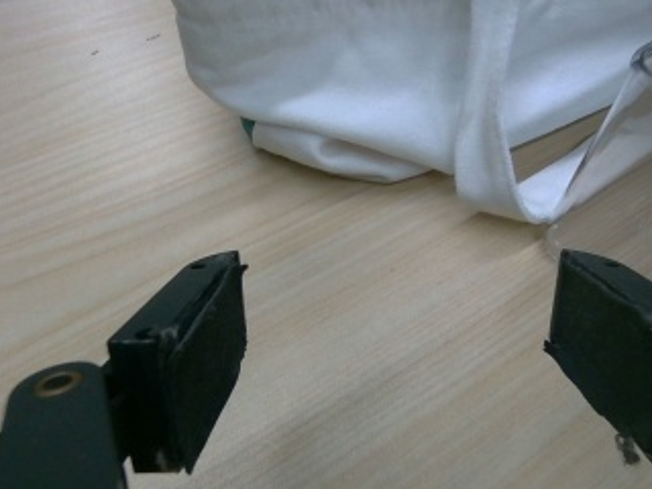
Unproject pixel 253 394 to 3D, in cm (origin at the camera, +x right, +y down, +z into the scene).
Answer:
(-2.3, 4.8, 14.3)

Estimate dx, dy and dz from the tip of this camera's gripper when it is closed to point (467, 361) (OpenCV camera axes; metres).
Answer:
(0.028, 0.032, 0.033)

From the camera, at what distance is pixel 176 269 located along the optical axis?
0.565ft

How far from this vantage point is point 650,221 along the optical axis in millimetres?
131

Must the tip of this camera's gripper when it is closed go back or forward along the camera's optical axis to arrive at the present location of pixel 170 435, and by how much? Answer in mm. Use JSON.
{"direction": "back", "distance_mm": 43}

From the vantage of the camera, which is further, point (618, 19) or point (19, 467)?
point (618, 19)

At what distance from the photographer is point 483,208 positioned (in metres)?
0.170

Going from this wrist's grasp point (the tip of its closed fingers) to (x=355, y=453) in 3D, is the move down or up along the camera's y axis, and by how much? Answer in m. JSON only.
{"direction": "down", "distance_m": 0.054}

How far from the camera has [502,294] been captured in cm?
15.9

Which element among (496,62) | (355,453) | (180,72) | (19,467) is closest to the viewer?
(19,467)

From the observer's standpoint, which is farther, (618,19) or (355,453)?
(618,19)

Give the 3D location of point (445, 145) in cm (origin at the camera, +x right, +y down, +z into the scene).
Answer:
(4.7, -3.9, 17.2)

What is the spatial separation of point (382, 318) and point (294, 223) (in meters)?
0.055

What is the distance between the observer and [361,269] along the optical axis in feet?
0.552

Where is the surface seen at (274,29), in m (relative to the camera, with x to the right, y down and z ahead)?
(-0.018, -0.077, 0.159)

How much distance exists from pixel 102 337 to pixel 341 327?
8.1 centimetres

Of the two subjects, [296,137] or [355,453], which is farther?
[296,137]

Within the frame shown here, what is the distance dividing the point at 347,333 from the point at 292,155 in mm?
77

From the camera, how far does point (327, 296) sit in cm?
16.2

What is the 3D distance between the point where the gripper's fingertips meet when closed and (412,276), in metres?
0.055

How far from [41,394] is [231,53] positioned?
0.132m

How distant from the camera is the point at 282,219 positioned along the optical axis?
7.28 inches

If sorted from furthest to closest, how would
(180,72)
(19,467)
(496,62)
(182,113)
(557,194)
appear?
(180,72) → (182,113) → (557,194) → (496,62) → (19,467)

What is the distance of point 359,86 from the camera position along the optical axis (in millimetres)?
172

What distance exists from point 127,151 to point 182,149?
0.083 ft

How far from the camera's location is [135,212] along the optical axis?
190 mm

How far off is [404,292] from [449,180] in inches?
2.45
